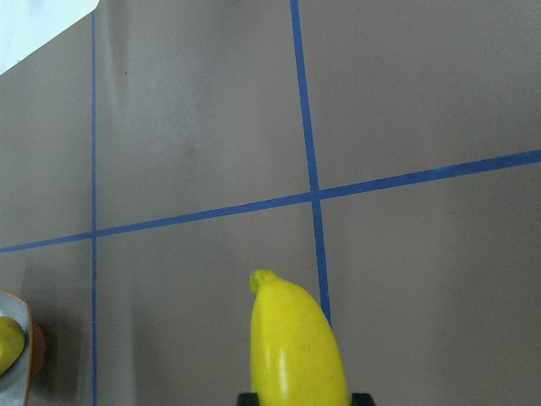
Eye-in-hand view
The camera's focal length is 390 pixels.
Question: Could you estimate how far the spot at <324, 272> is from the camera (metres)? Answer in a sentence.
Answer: The estimated depth of the spot at <324, 272> from the camera is 0.404 metres.

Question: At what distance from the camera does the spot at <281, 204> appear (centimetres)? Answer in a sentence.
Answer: The spot at <281, 204> has a depth from the camera of 44.1 centimetres.

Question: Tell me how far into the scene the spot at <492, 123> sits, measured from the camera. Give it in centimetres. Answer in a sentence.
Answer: The range from the camera to the spot at <492, 123> is 33.2 centimetres.

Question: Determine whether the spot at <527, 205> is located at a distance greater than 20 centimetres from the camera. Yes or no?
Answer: Yes.

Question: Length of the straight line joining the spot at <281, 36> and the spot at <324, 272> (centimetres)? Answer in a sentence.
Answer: A string stretched from the spot at <281, 36> to the spot at <324, 272> would measure 27.8 centimetres.

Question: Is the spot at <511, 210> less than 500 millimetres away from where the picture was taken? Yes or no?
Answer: Yes.

